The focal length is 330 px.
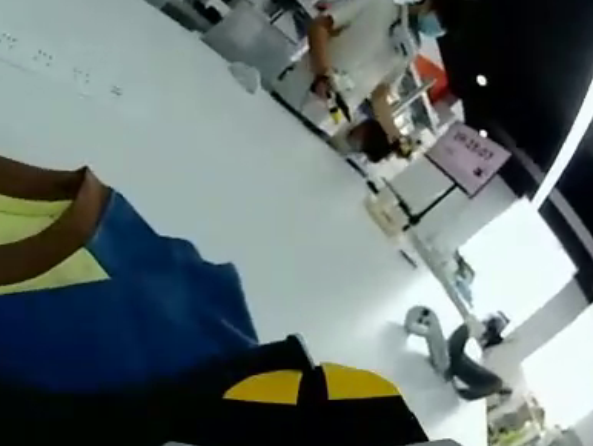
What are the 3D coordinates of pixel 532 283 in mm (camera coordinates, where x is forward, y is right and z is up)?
(4373, 3949, -1029)

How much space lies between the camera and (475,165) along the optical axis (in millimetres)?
1671

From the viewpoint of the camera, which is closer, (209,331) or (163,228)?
(209,331)

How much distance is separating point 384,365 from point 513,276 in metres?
5.55

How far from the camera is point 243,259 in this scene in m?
0.27

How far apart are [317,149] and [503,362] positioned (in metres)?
5.25

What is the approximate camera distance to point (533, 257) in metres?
4.47

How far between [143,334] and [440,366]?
1.740 ft

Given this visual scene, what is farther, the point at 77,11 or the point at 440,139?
the point at 440,139

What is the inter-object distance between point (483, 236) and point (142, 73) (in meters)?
5.73

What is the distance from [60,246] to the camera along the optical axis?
0.12 meters

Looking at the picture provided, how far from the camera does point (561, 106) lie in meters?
2.63

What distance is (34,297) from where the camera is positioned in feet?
0.33

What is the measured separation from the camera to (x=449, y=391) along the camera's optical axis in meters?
0.49

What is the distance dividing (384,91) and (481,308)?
4.70 meters

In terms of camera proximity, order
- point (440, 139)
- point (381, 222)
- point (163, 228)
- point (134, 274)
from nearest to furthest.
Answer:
point (134, 274) < point (163, 228) < point (381, 222) < point (440, 139)

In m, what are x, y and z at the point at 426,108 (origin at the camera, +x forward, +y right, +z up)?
(3.681, 1.618, 1.431)

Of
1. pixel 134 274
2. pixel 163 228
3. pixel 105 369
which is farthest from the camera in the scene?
pixel 163 228

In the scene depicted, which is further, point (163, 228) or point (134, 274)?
point (163, 228)

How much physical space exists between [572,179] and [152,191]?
508.5 cm

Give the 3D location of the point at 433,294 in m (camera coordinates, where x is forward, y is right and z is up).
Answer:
(1.100, 0.501, -0.262)

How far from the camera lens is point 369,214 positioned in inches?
41.53

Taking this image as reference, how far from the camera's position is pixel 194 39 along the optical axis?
743 millimetres
